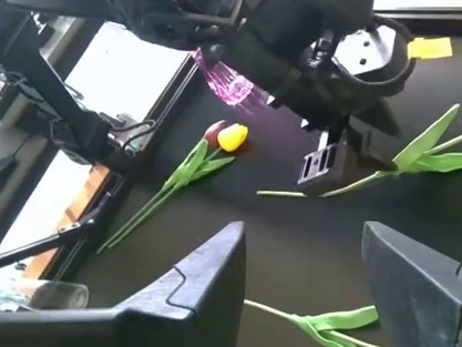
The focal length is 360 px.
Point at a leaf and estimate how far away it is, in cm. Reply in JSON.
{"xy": [424, 141], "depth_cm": 37.6}
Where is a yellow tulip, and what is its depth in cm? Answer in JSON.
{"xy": [233, 135], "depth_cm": 55.1}
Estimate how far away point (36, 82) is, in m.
0.45
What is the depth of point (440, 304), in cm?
6.6
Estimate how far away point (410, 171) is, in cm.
39.4
